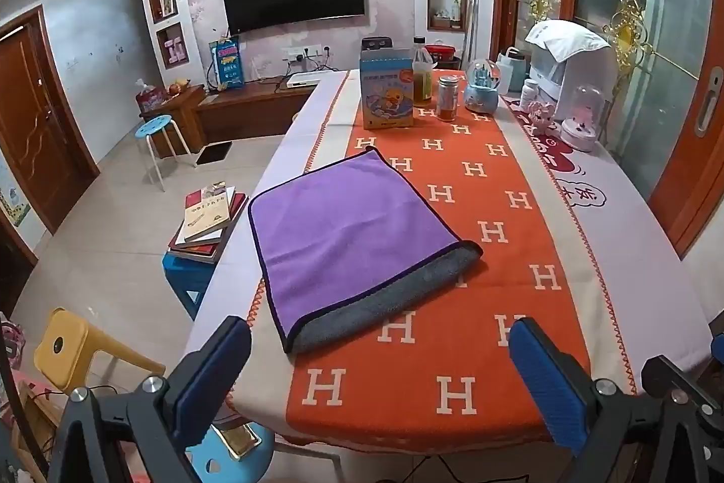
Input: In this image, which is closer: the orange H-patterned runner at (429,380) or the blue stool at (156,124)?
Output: It looks like the orange H-patterned runner is nearer.
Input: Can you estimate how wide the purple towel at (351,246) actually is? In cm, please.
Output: roughly 29.1 centimeters
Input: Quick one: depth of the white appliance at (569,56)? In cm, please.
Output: Somewhere near 59.6 centimeters.
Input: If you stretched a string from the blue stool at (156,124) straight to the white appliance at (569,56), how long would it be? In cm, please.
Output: Around 235.6 centimeters, point to point.
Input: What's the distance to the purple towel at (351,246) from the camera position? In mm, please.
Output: Looks like 461 millimeters.
